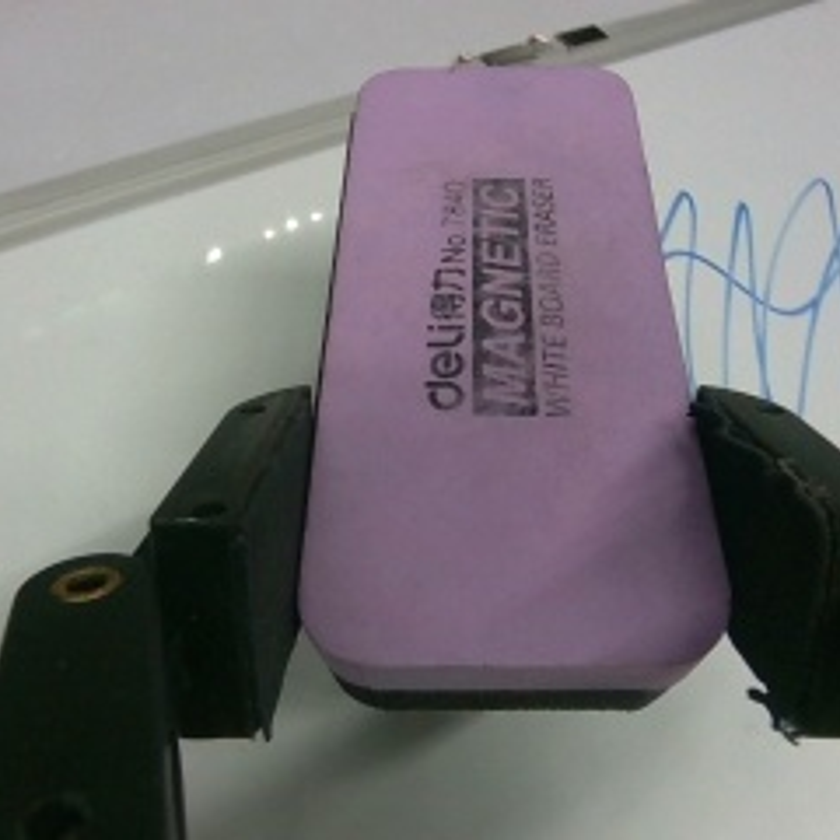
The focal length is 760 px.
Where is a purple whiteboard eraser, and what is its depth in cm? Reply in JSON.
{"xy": [516, 586], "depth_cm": 8.0}
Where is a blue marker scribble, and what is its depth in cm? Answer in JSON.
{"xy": [754, 281], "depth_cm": 21.2}
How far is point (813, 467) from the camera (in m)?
0.075
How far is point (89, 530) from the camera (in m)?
0.145
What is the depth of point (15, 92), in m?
0.223
